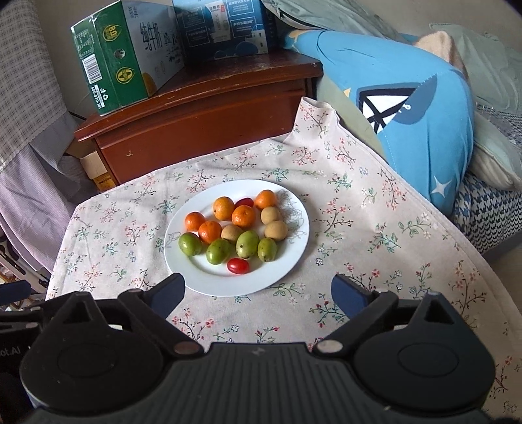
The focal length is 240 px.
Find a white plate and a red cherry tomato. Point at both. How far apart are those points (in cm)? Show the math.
White plate: pixel (212, 280), depth ≈ 28.8 cm
Red cherry tomato: pixel (236, 265), depth ≈ 28.7 cm
Gap across the image ≈ 3.5 cm
Depth gap = 28.8 - 28.7 = 0.1 cm
Total distance = √(gap across the image² + depth gap²) = √(3.5² + 0.1²) = 3.5 cm
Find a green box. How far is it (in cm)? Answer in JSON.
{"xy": [129, 50], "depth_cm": 28.7}
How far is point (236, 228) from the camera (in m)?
0.319
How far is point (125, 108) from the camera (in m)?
0.356
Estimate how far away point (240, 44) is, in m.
0.492
